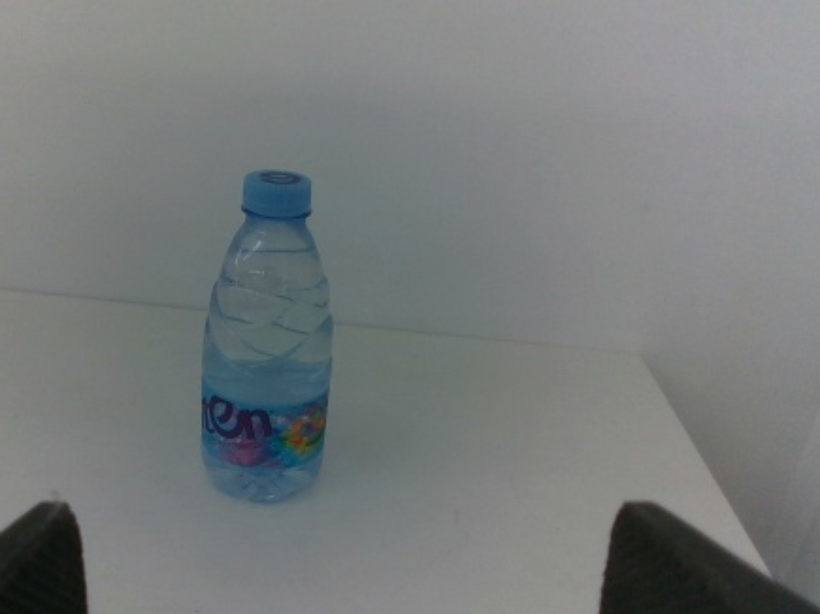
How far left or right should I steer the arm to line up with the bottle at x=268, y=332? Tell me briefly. Estimate: 1 inch to the left.
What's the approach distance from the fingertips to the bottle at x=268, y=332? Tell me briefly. 11 inches or so.
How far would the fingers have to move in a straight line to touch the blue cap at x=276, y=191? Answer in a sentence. The blue cap at x=276, y=191 is 11 inches away.
